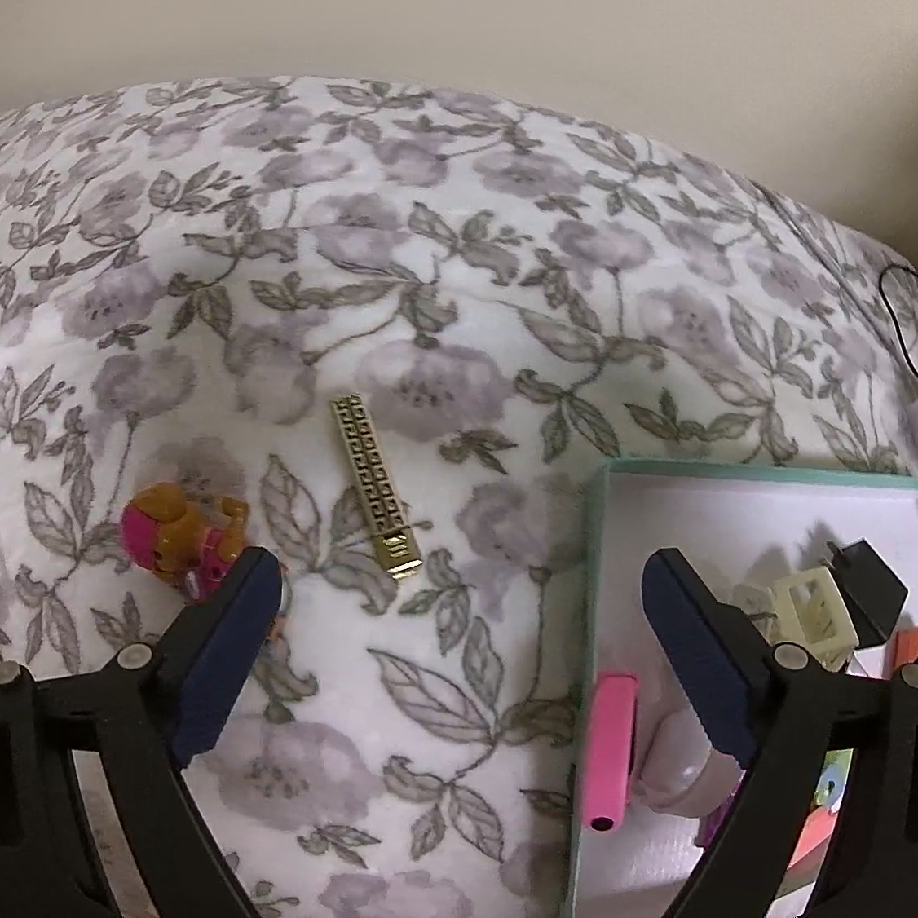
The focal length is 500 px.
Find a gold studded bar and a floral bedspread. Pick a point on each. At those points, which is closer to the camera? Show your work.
Gold studded bar: pixel (390, 533), depth: about 19.6 cm
Floral bedspread: pixel (136, 286), depth: about 24.7 cm
Depths: 19.6 < 24.7
Answer: gold studded bar
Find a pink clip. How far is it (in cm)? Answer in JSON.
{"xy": [607, 757], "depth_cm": 13.9}
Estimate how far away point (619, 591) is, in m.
0.210
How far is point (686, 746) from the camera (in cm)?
15.8
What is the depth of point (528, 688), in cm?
19.1
